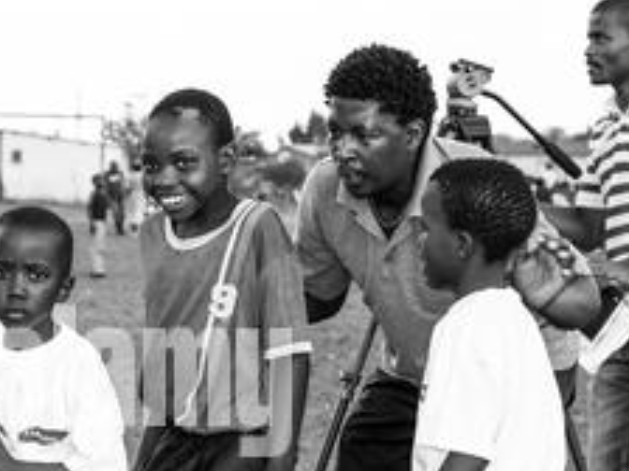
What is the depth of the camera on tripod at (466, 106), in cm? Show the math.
Endpoints: (478, 62), (464, 142)
Physical size: about 24.8 cm
Apparent size = sqrt((478 - 464)^2 + (142 - 62)^2) = 81 px
Focal length: about 1980 px
Depth = focal length * physical size / apparent size = 1980 * 24.8 / 81 = 606.2 cm
